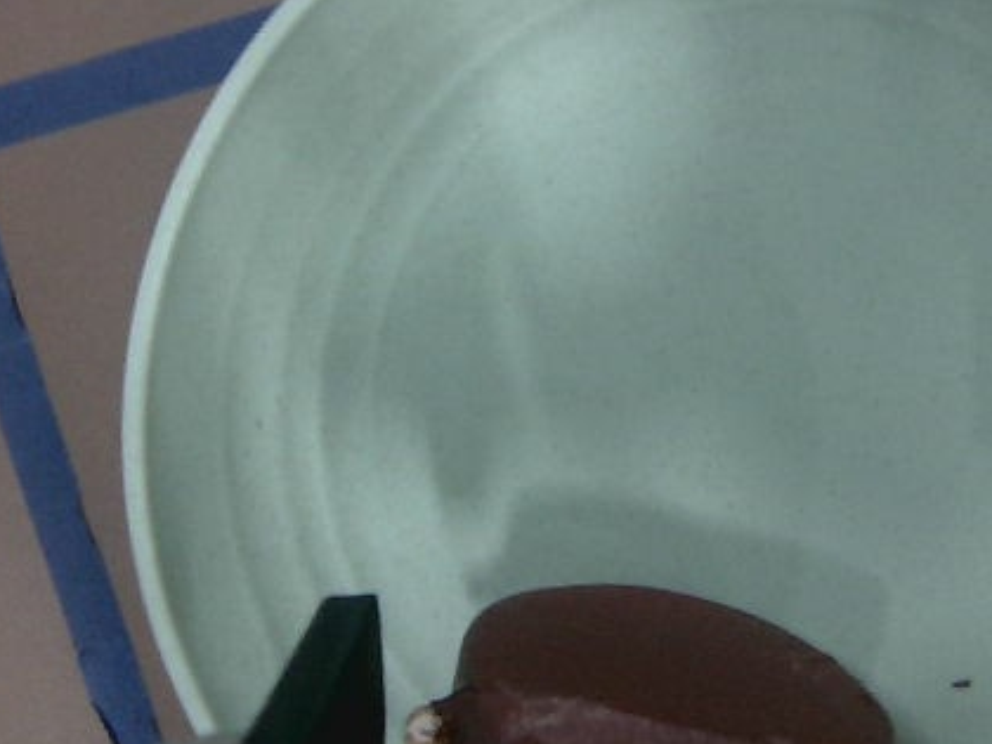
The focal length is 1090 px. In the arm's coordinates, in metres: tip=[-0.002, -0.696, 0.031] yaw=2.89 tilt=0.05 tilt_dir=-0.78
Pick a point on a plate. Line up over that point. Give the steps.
Plate: pixel (799, 197)
Where the gripper would land: (700, 559)
Offset right in the image: about 0.017 m
Offset up in the image: about 0.060 m
Image right, in the arm's axes = (cos(yaw), sin(yaw)) = (cos(2.89), sin(2.89)) = (-0.969, 0.249)
Image up, in the arm's axes = (-sin(yaw), cos(yaw)) = (-0.249, -0.969)
Move = offset right * image right + offset up * image up = 0.017 * (-0.969, 0.249) + 0.060 * (-0.249, -0.969) = (-0.031, -0.054) m
New position = tip + move = (-0.002, -0.696) + (-0.031, -0.054) = (-0.033, -0.750) m
Length of the move = sqrt((-0.031)^2 + (-0.054)^2) = 0.062 m
Lined up before the move (within 0.02 m)? 0.062 >= 0.02, so no
